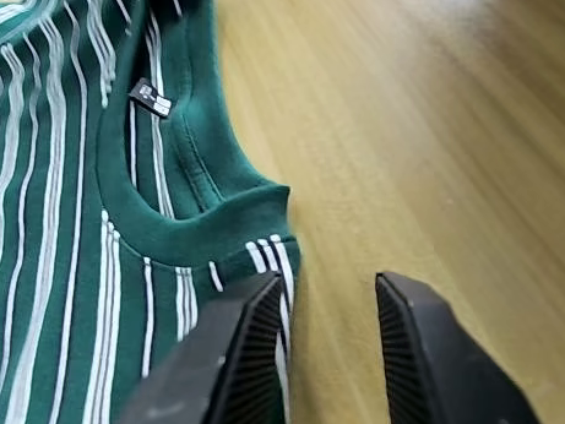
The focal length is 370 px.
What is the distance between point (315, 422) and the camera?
0.330ft

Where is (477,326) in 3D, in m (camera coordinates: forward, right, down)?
(0.092, 0.052, 0.031)

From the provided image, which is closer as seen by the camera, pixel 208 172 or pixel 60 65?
pixel 208 172

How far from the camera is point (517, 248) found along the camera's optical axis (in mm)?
97

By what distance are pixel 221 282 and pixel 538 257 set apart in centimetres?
9.4

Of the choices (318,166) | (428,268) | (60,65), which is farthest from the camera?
(60,65)

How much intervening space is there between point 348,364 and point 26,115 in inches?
8.24

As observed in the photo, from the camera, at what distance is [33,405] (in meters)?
0.123

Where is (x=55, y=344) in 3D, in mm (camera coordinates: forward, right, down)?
(134, -77, 46)

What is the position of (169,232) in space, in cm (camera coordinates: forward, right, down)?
(13.6, -4.0, 0.7)

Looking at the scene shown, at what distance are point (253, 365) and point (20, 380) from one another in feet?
0.352

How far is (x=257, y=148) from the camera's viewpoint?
15.3cm

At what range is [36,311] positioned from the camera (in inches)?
5.71

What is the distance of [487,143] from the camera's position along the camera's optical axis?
113 millimetres

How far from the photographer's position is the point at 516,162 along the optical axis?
0.106 metres

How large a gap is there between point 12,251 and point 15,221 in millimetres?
16

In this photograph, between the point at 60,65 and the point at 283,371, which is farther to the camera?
the point at 60,65

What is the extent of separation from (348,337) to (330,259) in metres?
0.026

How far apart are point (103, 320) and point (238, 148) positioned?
0.253 ft

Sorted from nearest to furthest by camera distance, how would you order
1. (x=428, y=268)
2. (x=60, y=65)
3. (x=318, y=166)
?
(x=428, y=268) < (x=318, y=166) < (x=60, y=65)

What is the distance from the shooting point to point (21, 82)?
228 mm

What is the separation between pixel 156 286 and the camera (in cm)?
13.1

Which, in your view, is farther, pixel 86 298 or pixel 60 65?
pixel 60 65
